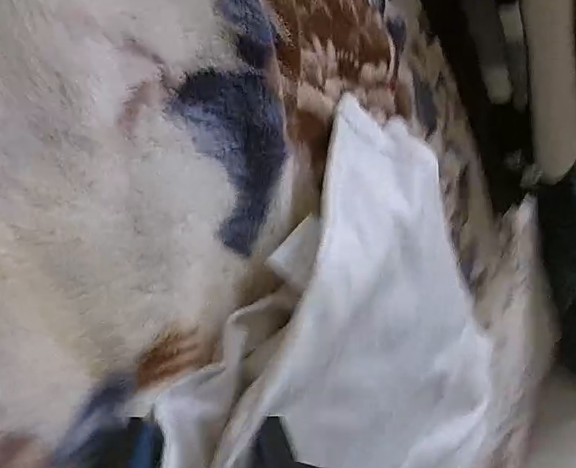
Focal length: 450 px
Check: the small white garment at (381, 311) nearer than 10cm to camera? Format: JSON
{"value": false}
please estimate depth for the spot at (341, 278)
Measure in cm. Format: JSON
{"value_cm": 15.6}
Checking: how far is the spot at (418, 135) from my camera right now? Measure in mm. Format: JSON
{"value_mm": 280}
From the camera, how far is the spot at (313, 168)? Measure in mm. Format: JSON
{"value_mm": 181}
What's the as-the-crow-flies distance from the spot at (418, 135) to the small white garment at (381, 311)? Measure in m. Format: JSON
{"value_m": 0.146}
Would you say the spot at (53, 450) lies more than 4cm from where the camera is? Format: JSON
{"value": true}
